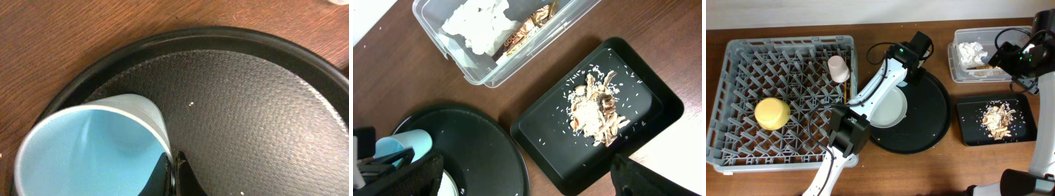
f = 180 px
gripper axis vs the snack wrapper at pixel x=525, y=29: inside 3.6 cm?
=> No
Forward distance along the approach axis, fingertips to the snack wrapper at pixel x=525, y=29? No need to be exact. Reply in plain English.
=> Along where the gripper points, the separation between its tips and the snack wrapper at pixel x=525, y=29 is 29 cm.
